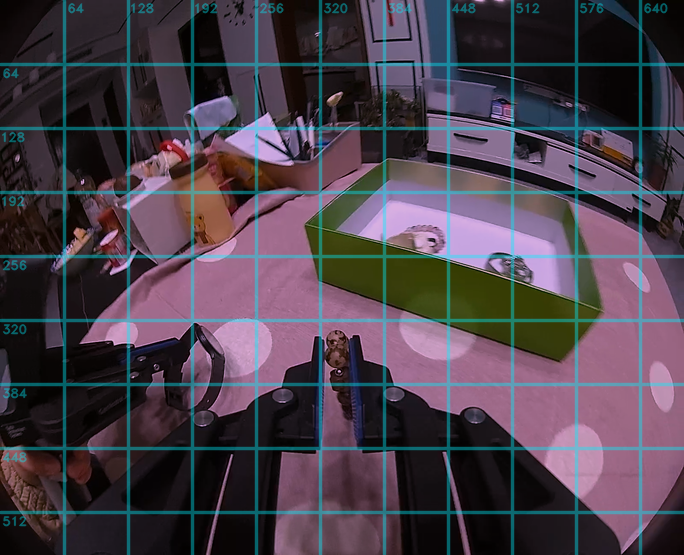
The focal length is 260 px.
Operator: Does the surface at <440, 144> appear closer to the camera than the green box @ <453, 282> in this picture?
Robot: No.
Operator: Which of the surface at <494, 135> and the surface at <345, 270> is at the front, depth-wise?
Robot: The surface at <345, 270>.
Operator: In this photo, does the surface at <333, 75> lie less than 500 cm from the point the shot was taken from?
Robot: Yes.
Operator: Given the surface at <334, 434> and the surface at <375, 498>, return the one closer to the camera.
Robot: The surface at <375, 498>.
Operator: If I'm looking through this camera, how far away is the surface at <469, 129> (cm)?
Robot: 136.6 cm.
